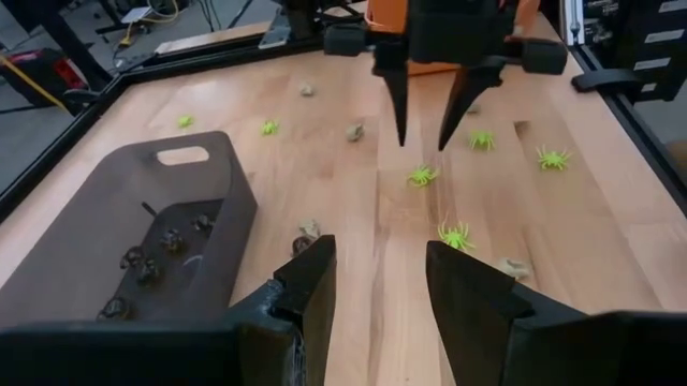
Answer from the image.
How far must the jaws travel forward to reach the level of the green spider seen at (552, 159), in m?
Still 0.211 metres.

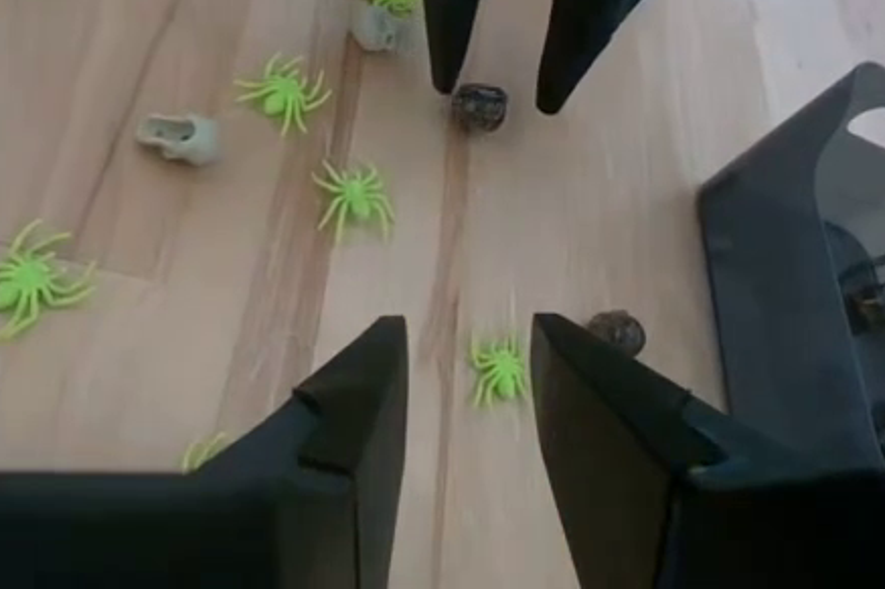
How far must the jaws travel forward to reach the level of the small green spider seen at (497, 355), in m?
Still 0.099 metres.

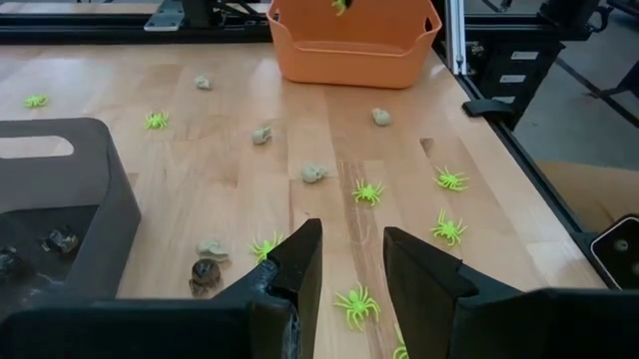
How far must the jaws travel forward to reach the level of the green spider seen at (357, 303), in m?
Still 0.082 metres.

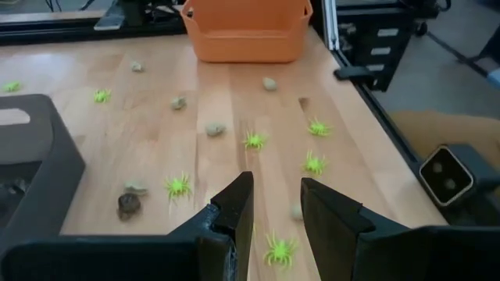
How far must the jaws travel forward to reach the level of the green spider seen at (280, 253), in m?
Still 0.070 metres.

